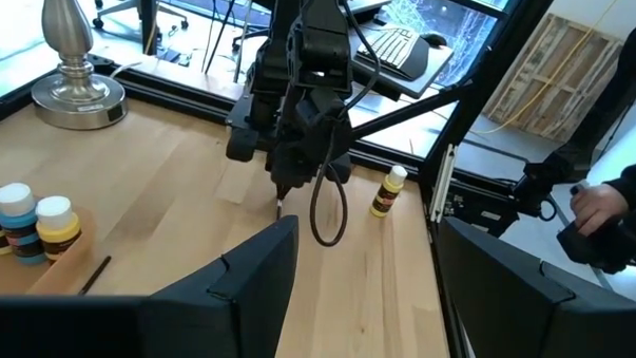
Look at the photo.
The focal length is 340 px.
**After going 50 centimetres forward, am I still short of the orange tray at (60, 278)? True or false?**
false

**Give the horizontal offset in the image from the fingertips to the orange tray.**
29.6 centimetres to the left

**Tell me whether the orange tray is above or below the gripper axis in the wrist view, and how far.**
16.7 centimetres down

